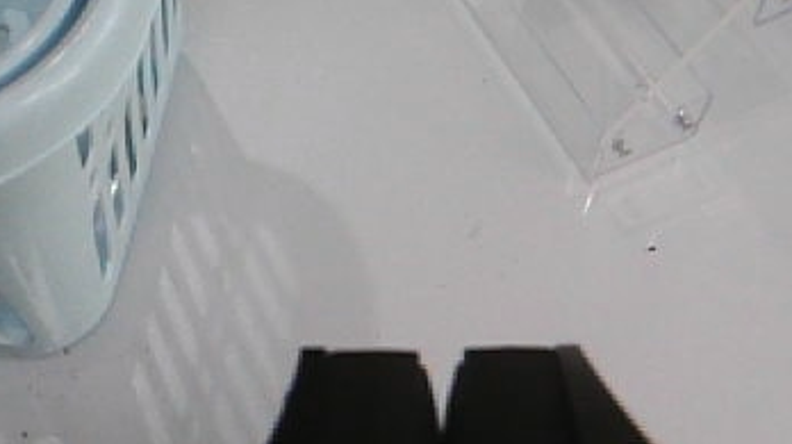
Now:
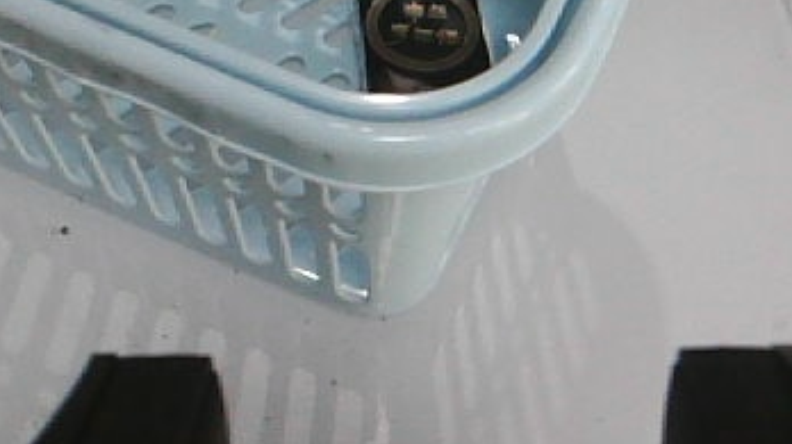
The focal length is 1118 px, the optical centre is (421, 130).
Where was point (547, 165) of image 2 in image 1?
[211, 145]
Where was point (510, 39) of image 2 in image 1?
hidden
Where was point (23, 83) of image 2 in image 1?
out of view
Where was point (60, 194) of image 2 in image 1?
out of view
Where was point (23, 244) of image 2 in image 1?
out of view
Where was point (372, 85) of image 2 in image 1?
out of view
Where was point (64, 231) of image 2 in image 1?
out of view
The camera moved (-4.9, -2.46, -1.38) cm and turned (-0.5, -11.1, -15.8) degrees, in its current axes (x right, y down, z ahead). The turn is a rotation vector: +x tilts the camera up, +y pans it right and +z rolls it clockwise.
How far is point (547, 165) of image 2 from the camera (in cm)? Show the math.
In image 1: (211, 145)
Lens distortion: small
With the camera's turn undone = (211, 145) rotated by (0.5, 11.1, 15.8) degrees = (432, 108)
Shift in x = 432 - 547 = -115 px
Pixels from centre = 432 - 421 = 11 px
Depth = (focal length * move right - pixels from centre * move ahead) / shift = (1118 * (-4.9) - 11 * (-1.38)) / (-115) = (-5478.2 - (-15.18)) / (-115) = -5463.02 / (-115) = 47.5 cm
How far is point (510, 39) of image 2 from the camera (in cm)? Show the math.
In image 1: hidden, so can't triangulate
Depth: about 49.4 cm
